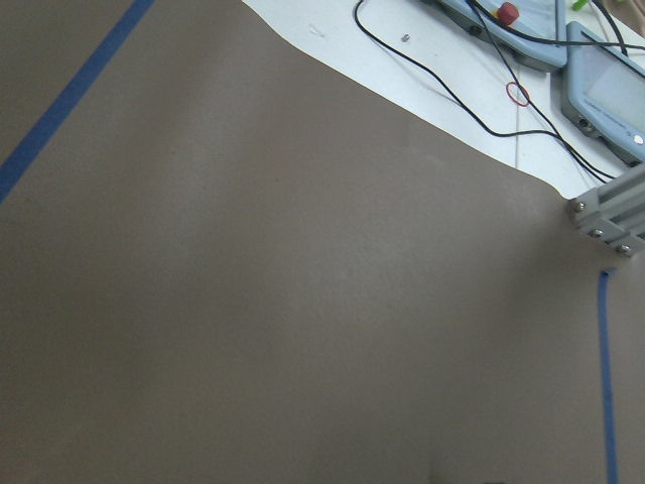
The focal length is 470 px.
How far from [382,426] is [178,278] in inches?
5.53

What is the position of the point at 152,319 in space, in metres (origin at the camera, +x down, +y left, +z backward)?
(0.036, 0.083, -0.230)

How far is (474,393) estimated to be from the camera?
1.002ft

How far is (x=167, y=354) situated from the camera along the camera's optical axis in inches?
8.96

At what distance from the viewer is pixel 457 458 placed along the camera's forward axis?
0.283 m

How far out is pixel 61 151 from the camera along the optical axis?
0.237 metres

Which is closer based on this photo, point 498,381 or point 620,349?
point 498,381

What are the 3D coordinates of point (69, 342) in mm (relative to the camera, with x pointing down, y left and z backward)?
(44, 114, -210)

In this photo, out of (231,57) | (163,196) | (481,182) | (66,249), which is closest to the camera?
(66,249)

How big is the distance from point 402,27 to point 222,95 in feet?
1.062

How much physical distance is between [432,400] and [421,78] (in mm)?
360

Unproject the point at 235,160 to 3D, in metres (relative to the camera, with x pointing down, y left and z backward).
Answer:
(-0.051, 0.053, -0.284)

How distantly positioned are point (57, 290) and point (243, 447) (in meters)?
0.114

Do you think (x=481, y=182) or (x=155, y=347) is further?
(x=481, y=182)

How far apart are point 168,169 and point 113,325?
0.296 feet

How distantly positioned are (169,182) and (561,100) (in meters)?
0.571

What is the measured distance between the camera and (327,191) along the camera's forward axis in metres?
0.308

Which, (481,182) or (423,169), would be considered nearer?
(423,169)

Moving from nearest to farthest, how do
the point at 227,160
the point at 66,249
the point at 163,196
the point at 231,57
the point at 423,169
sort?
the point at 66,249
the point at 163,196
the point at 227,160
the point at 231,57
the point at 423,169

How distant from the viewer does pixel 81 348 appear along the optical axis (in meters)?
0.212

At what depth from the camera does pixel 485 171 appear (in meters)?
0.392

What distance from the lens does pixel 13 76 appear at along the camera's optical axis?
0.784ft

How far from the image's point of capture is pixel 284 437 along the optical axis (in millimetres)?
239
